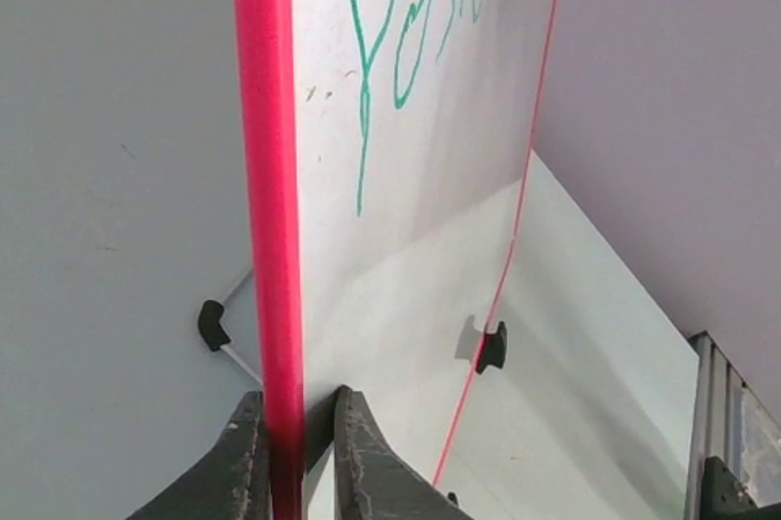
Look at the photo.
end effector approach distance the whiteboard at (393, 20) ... 4.8 centimeters.
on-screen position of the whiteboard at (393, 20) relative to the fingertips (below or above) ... Above.
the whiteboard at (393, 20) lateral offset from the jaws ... Right: 1.7 centimeters.
